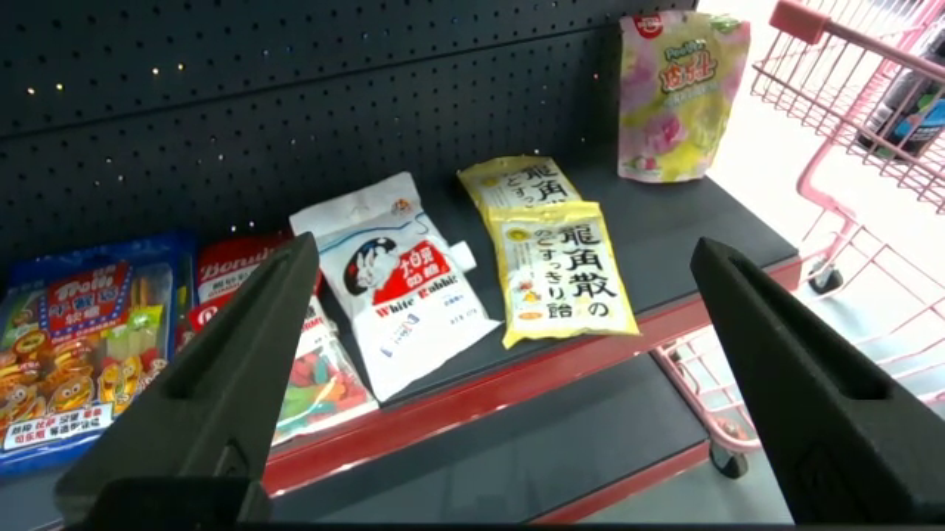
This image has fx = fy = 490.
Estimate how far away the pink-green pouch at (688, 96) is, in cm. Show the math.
Physical size ≈ 15.0 cm
Edges: (619, 95), (734, 97)
Size in pixels = sqrt((734 - 619)^2 + (97 - 95)^2) = 115 px
Distance = focal length * physical size / size in pixels = 490 * 15.0 / 115 = 63.9 cm
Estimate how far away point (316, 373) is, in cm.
42.8
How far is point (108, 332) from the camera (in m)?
0.45
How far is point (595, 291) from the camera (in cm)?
49.0
